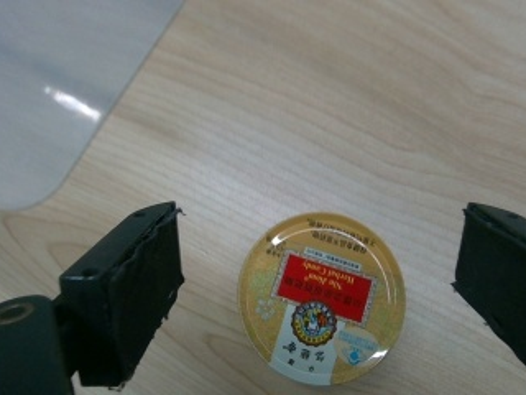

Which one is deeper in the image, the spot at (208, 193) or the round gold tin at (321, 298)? spot at (208, 193)
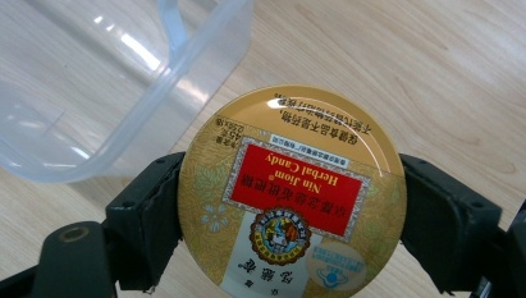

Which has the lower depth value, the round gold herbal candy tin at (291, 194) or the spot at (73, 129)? round gold herbal candy tin at (291, 194)
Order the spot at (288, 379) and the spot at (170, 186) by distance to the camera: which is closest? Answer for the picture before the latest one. spot at (288, 379)
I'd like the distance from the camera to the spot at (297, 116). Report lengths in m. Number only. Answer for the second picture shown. 0.078
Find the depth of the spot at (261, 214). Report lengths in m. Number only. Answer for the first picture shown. 0.179
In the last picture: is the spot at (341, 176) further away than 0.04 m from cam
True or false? True.
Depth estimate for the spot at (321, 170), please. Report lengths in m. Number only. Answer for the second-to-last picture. 0.183
